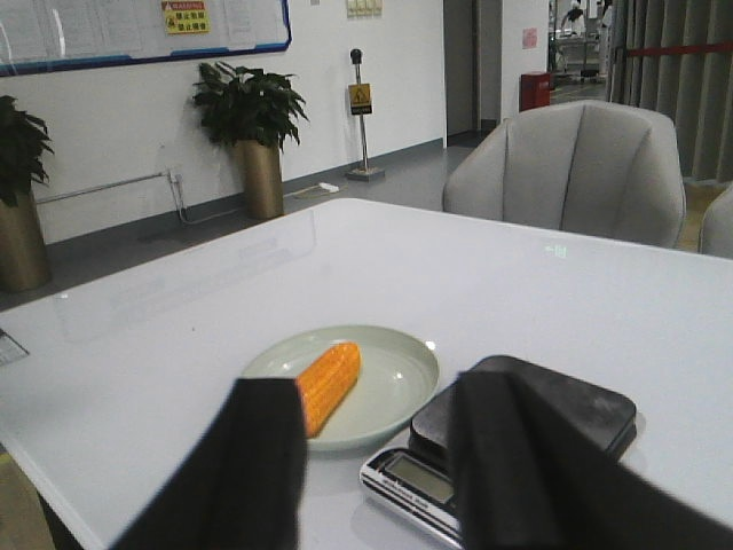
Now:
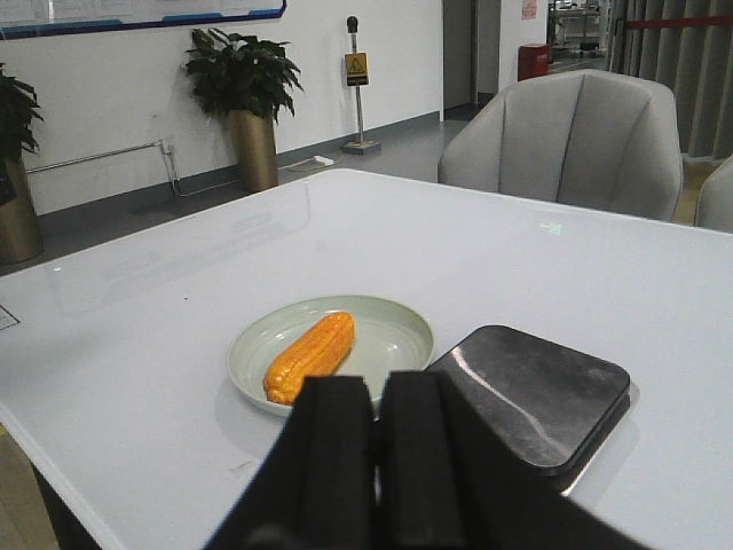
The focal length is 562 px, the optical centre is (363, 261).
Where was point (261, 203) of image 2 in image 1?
[267, 231]
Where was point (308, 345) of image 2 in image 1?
[315, 375]
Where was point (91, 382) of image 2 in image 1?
[99, 413]
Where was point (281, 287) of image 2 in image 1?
[287, 316]
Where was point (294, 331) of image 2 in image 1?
[301, 361]
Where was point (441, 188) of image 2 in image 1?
[446, 217]
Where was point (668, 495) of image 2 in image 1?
hidden
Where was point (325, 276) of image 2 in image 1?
[331, 305]
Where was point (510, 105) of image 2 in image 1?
[512, 135]
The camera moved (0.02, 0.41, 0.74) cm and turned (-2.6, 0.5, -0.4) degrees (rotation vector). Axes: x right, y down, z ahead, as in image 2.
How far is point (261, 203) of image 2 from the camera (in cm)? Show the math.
In image 1: (267, 231)
Lens distortion: small
Without the rotation = (267, 231) rotated by (2.6, -0.5, 0.4) degrees = (262, 205)
Parallax in y = 205 − 203 = 2 px, too small to triangulate
Depth by eye ≈ 105.4 cm
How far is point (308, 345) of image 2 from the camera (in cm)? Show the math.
In image 1: (315, 375)
Lens distortion: small
Without the rotation = (315, 375) rotated by (2.6, -0.5, 0.4) degrees = (310, 348)
Parallax in y = 348 − 345 = 3 px, too small to triangulate
Depth by eye ≈ 50.6 cm
